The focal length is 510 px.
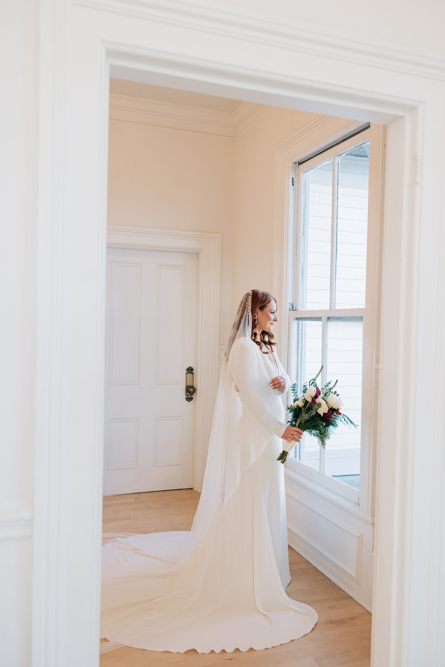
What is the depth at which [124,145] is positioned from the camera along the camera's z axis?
13.9ft

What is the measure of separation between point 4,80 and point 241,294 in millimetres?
3240

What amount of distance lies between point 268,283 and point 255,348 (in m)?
1.17

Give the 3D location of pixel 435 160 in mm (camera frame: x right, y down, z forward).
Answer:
(654, -531, 1553)

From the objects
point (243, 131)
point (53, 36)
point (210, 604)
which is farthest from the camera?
point (243, 131)

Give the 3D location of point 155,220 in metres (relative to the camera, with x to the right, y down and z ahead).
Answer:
(-0.57, -0.97, 4.34)

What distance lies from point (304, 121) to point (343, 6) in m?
1.88

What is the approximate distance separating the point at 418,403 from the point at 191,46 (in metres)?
1.18

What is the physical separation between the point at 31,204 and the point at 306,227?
8.02ft

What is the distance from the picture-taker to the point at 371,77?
4.78 ft

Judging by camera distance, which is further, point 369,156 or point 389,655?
point 369,156

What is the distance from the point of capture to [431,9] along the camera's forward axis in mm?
1526

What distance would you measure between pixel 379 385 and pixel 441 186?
0.65 m

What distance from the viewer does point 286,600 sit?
2490 mm

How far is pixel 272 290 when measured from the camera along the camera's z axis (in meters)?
3.60

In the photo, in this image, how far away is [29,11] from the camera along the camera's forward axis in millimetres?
1149

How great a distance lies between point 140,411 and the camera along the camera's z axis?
4402 mm

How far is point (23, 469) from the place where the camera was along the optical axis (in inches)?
45.8

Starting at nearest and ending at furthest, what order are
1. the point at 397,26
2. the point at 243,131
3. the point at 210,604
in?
the point at 397,26, the point at 210,604, the point at 243,131

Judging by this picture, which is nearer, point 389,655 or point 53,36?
point 53,36

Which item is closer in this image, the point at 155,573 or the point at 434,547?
the point at 434,547

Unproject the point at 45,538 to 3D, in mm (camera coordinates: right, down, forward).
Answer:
(-404, 468, 1152)

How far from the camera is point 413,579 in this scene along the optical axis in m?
1.55
